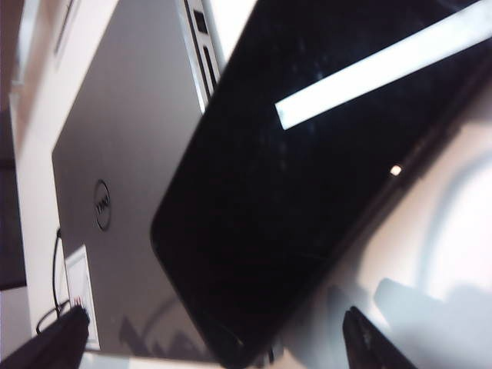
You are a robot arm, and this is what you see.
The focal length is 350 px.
> hmm, the silver Dell laptop... left of my hand or right?
(A) right
(B) left
B
